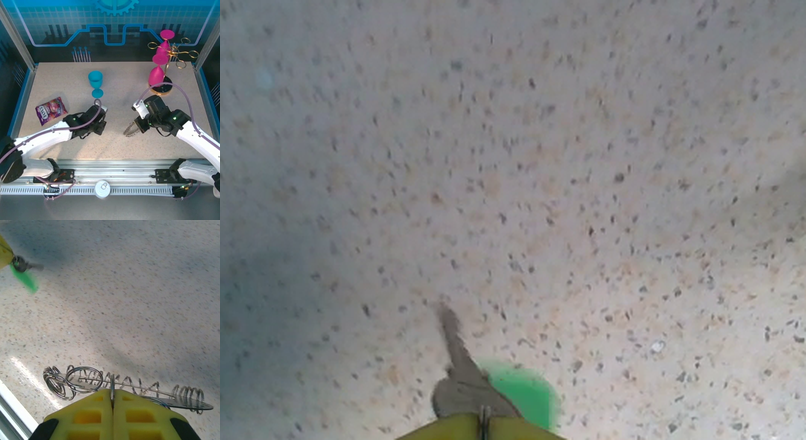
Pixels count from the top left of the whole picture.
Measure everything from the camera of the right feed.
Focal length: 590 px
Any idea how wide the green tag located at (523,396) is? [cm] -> Approx. 1.3 centimeters
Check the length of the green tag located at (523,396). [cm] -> Approx. 2.6 centimeters
